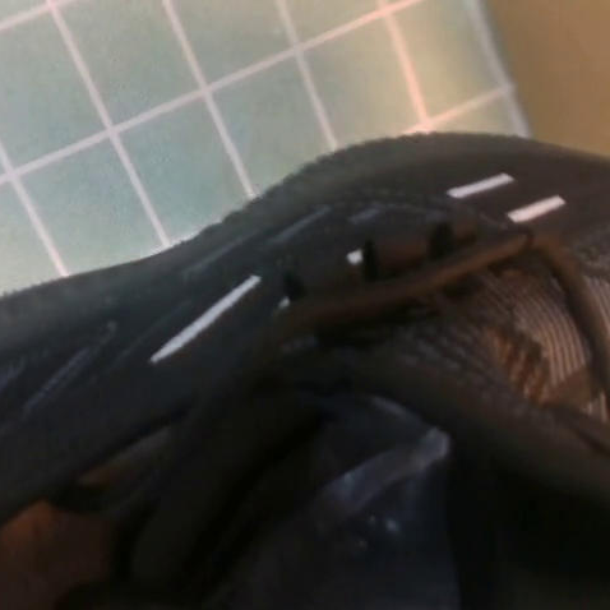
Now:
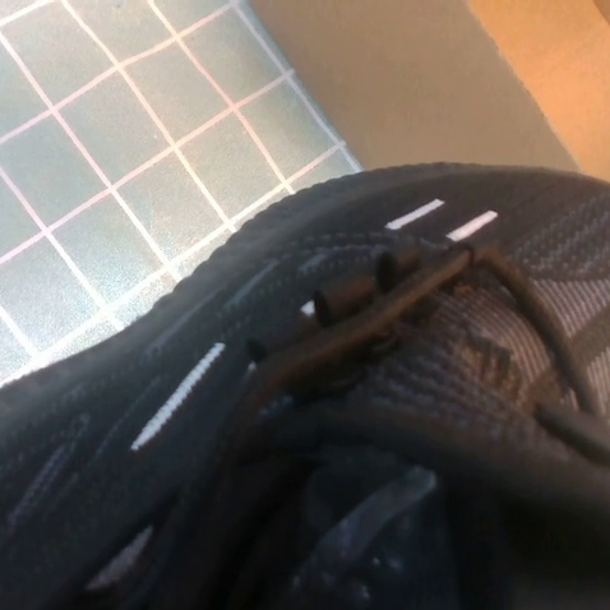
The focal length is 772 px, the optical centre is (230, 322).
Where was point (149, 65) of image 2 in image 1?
out of view
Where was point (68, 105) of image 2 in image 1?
out of view
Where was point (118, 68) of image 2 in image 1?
out of view
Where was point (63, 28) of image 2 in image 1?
out of view
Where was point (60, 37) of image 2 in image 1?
out of view
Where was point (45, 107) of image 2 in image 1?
out of view
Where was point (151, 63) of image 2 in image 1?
out of view
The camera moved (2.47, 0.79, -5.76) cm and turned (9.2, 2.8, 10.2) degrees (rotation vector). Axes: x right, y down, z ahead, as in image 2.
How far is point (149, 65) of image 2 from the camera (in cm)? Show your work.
Match in image 1: out of view, so can't triangulate
Depth ≈ 45.8 cm
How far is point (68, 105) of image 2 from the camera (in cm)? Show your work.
Match in image 1: out of view, so can't triangulate
Depth ≈ 44.3 cm
